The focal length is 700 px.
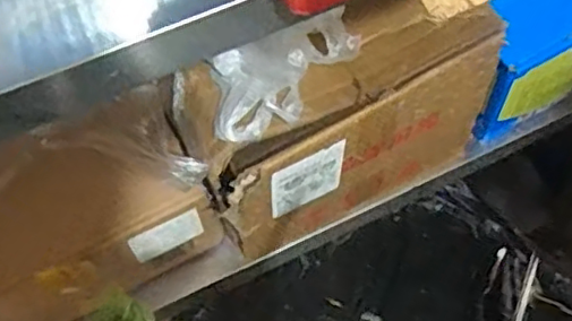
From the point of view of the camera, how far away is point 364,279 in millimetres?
1087

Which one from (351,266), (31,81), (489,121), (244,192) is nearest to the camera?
(31,81)

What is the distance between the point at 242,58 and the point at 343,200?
22.3 centimetres

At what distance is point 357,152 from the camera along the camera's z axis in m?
0.699

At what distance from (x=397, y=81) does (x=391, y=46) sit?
0.054 meters

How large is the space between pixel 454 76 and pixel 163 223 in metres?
0.326

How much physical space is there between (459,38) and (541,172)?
0.628 metres

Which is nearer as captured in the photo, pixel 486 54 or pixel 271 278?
pixel 486 54

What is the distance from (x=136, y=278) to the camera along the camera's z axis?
0.775m

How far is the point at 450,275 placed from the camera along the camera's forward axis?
110.7 centimetres

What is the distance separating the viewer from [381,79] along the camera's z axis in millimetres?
684

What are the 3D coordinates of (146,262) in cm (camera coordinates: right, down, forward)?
(-15.0, 11.1, 76.6)

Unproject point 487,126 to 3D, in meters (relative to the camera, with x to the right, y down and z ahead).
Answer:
(0.242, -0.041, 0.828)

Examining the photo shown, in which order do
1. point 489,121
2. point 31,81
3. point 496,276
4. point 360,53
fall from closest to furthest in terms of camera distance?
point 31,81
point 360,53
point 489,121
point 496,276

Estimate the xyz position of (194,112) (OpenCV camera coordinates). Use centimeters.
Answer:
(-8.7, -4.6, 67.2)

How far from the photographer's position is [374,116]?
0.653 m

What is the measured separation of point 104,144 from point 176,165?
0.233 ft

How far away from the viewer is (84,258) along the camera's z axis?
685mm

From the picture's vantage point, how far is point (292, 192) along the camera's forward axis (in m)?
0.704

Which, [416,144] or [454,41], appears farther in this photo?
[416,144]

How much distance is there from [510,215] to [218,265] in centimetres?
63.7

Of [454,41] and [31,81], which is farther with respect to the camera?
[454,41]

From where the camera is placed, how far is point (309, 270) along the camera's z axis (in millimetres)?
1002
